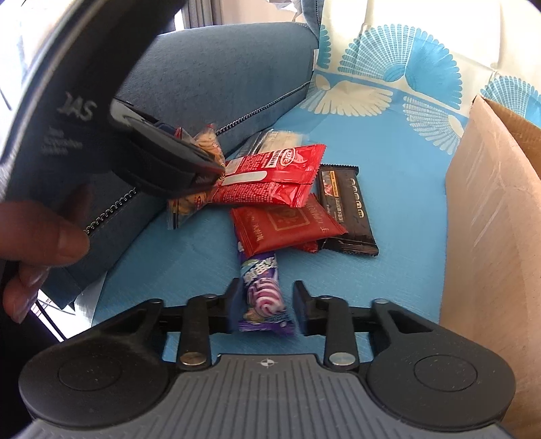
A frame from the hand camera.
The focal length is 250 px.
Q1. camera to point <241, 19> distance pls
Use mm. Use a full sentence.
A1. From where the picture was taken, point <241, 19> is about 689 millimetres away.

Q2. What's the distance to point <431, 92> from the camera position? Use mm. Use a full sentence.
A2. Point <431, 92> is at a depth of 382 millimetres.

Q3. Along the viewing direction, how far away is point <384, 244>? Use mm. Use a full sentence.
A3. The distance from the camera to point <384, 244> is 215 millimetres.

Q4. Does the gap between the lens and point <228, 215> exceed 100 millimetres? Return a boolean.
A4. True

